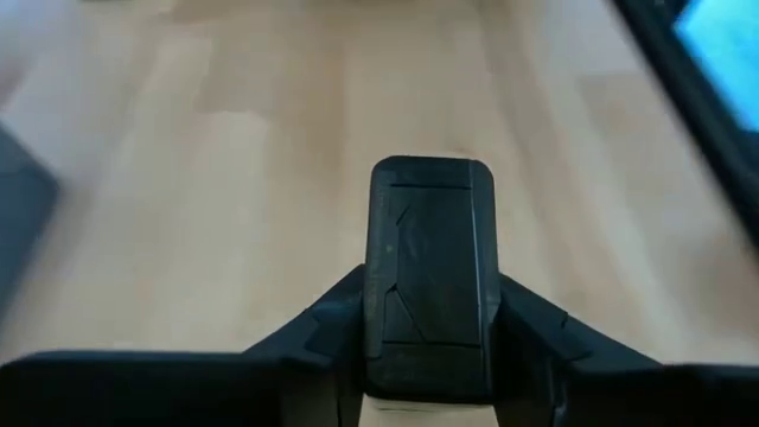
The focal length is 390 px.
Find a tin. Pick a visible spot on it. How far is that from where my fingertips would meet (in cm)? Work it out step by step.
Where the fingertips would meet: at (418, 285), depth ≈ 11.0 cm
Tin: at (429, 273), depth ≈ 8.3 cm
Forward = object depth - fingertip depth = 8.3 - 11.0 = -2.7 cm
Right of the fingertips ≈ 0.0 cm
Down from the fingertips ≈ -0.7 cm
Distance = √(forward² + right² + down²) = √((-2.7)² + 0.0² + (-0.7)²) = 2.8 cm
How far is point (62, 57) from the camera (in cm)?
28.9
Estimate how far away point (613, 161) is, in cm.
20.7
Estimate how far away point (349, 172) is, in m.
0.21
